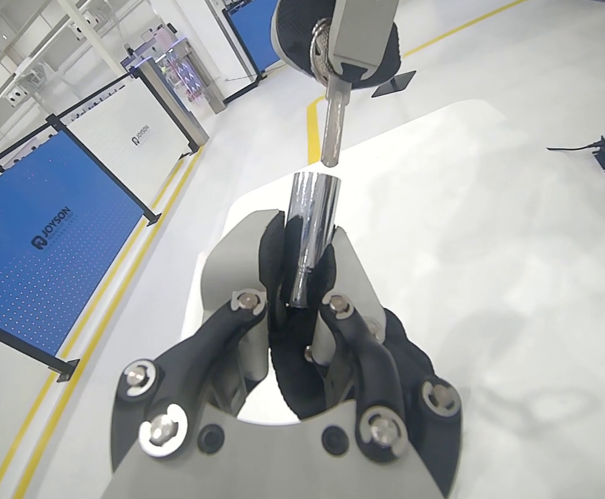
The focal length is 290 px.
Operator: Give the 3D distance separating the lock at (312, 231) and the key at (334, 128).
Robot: Around 0.049 m.
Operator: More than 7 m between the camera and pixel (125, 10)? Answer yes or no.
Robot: No.
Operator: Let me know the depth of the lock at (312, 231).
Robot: Around 0.108 m.
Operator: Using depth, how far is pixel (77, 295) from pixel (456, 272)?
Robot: Around 2.373 m.
